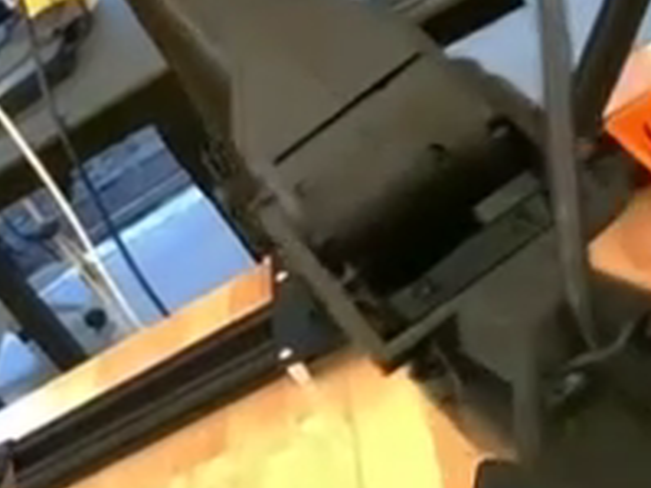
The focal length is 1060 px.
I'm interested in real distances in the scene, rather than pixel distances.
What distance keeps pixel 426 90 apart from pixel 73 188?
887 mm

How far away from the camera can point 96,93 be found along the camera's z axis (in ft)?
3.75

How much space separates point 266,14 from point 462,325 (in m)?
0.12

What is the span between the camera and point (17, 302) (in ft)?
7.77

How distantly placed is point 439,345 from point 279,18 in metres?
0.12

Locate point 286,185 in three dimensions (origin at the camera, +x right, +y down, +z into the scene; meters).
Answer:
(-0.013, -0.017, 0.319)

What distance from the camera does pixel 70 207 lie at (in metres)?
1.16

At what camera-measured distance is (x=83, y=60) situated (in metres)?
1.26

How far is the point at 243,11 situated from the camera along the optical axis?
0.35m

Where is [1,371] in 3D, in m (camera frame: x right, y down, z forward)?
(-1.056, 0.413, 3.316)

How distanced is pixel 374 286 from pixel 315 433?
15.44 inches

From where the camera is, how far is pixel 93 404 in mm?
858

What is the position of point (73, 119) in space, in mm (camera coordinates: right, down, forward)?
(-272, -134, 1118)

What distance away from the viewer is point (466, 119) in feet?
1.04

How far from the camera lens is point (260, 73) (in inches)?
13.43

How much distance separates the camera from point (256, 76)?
1.119ft

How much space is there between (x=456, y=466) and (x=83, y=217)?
2.208 ft
